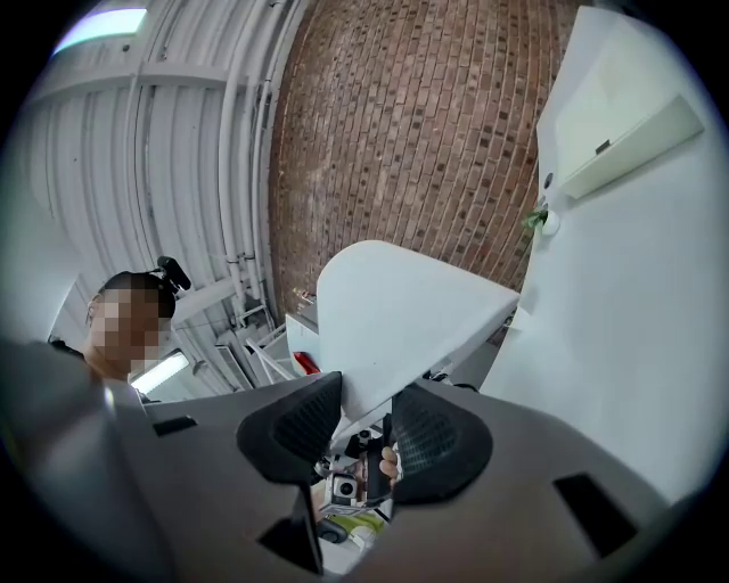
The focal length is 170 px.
**what is distance of the spot at 508,205 to the camera
Measure in feet. Tell me briefly.**
Approximately 2.1 feet.

**Depth-wise, how much farther is the spot at 244,228 than the spot at 368,222, in feet? Answer in a sentence.**
The spot at 244,228 is farther by 0.8 feet.

**For this image, determine the depth of the spot at 254,199. Measure in feet. Answer in a sentence.**
It's 4.0 feet away.

**Report the depth value at the spot at 226,206. Measure in feet. Tell me briefly.**
3.4 feet.

**Judging from the image, how far is the spot at 368,222 from the spot at 508,205, in feet? Tell me briefly.**
About 2.6 feet apart.

**Looking at this photo, what's the depth of the spot at 219,224, in feet? Answer in a sentence.**
The camera is 4.5 feet from the spot at 219,224.

**Measure the spot at 254,199 to the spot at 237,206, straight line. Measure in feet. Answer in a sentence.**
That's roughly 0.7 feet.

**From where this photo was taken, how far away is the spot at 237,206, in feet? Tell me briefly.**
Somewhere near 4.1 feet.

